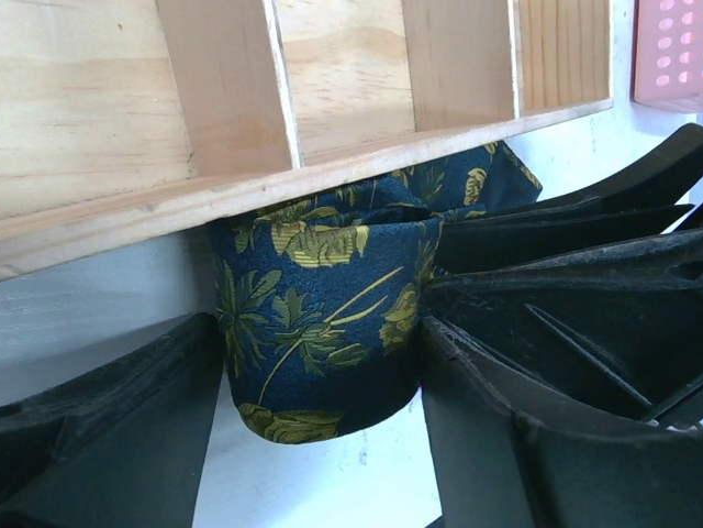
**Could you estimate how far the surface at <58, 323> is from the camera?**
About 12.1 centimetres

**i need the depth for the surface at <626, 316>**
About 15.3 centimetres

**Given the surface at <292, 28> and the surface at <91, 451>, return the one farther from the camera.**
The surface at <292, 28>

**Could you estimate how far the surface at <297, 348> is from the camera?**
About 12.0 centimetres

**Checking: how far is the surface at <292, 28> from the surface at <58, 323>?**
About 11.8 centimetres

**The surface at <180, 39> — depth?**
About 12.5 centimetres

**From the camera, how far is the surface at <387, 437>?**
About 22.5 centimetres

